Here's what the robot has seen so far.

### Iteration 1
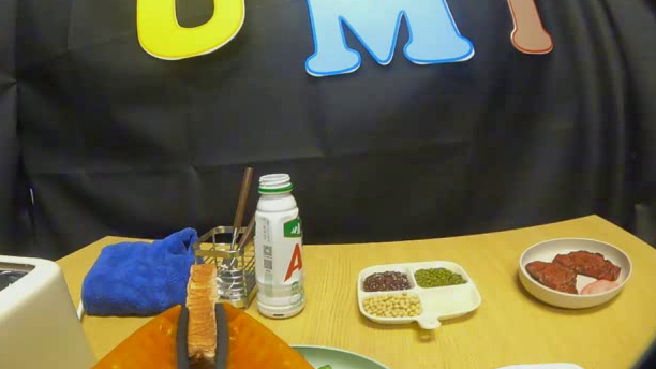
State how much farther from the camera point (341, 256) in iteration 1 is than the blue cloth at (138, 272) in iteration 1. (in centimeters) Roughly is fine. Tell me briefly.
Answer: Just about 22 cm.

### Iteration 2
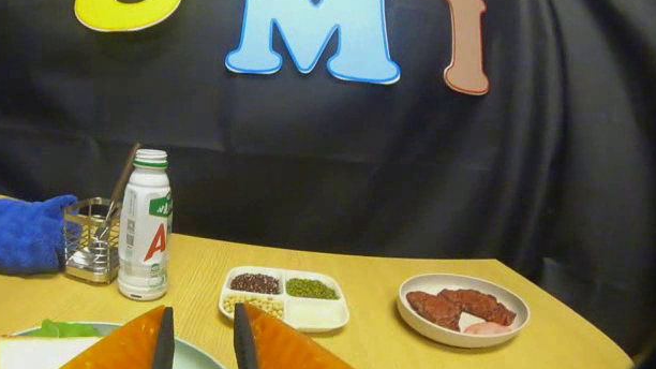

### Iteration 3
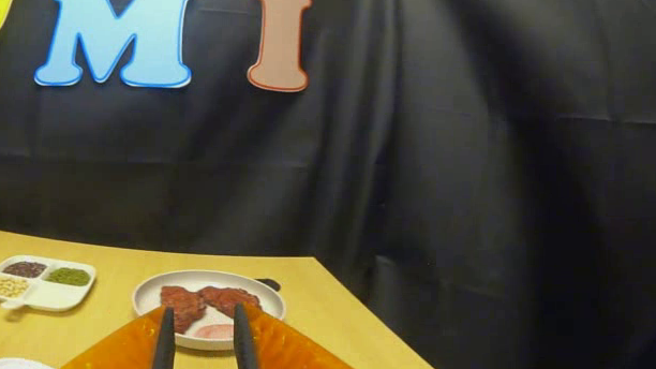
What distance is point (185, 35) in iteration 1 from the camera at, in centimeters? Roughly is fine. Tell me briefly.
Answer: 70 cm, roughly.
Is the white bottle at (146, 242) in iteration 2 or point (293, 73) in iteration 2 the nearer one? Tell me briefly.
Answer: Closer: the white bottle at (146, 242) in iteration 2
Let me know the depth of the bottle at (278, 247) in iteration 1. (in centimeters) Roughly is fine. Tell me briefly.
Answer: About 41 cm from the camera.
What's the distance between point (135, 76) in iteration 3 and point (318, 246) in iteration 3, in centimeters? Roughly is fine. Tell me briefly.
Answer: Close to 62 cm.
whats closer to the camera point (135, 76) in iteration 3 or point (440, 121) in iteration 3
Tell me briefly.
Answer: Point (135, 76) in iteration 3 is closest.
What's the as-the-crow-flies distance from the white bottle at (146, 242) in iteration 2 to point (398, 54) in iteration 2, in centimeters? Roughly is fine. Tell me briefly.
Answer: Best guess: 65 cm.
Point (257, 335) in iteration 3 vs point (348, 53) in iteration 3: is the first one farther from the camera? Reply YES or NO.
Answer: NO
